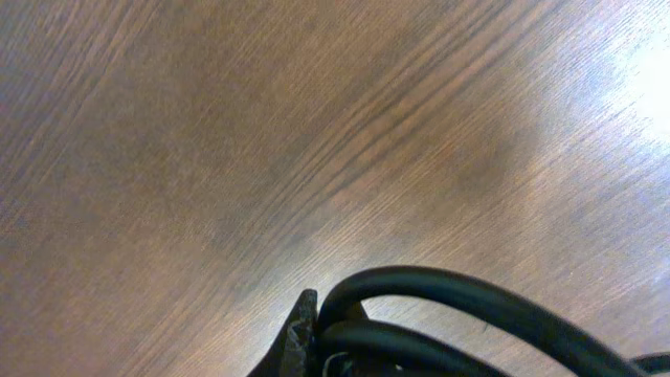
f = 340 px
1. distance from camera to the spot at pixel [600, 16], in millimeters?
About 178 millimeters from the camera.
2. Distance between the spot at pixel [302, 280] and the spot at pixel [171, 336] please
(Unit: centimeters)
Around 13.2 centimeters, point to point.
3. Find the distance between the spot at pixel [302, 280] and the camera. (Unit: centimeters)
25.0 centimeters or so.
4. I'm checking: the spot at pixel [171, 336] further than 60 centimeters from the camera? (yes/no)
no
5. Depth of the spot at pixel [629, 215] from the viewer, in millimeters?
The depth is 206 millimeters.
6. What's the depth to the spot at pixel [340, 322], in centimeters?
About 7.6 centimeters from the camera.
